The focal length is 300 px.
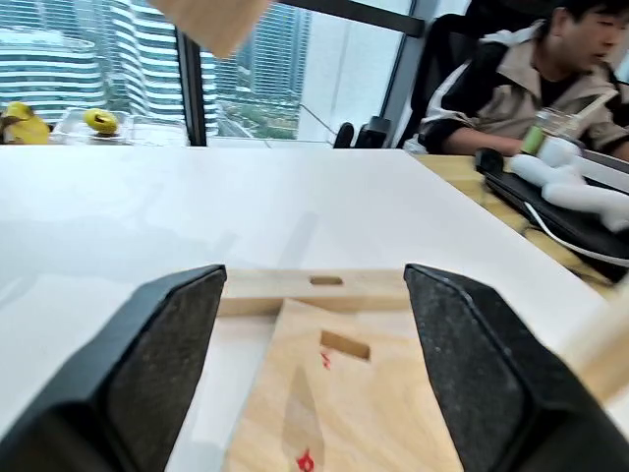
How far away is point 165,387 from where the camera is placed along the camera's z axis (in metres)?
0.07

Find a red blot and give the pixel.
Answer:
(306, 460)

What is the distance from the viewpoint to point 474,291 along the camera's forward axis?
0.07m

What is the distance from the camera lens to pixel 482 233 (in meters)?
0.42

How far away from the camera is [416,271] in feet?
0.31

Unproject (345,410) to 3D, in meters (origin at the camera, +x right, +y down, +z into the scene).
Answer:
(0.018, 0.090, 0.173)

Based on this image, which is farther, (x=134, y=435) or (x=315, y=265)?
(x=315, y=265)

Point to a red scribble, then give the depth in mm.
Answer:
(326, 360), 198 mm

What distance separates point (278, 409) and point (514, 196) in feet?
1.77

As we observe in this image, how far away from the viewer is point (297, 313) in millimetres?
227

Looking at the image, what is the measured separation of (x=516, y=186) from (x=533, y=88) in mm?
541

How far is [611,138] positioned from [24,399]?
142.8 centimetres

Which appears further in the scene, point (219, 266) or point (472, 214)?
point (472, 214)

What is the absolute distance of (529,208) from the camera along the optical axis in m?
0.49

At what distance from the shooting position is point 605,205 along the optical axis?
452mm

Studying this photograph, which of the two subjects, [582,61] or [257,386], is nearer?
[257,386]

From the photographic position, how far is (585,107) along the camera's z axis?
0.88m

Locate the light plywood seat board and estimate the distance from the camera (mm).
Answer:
(392, 422), 172 mm

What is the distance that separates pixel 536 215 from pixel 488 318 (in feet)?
1.72

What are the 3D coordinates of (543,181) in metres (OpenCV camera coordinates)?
(0.399, -0.127, 0.520)
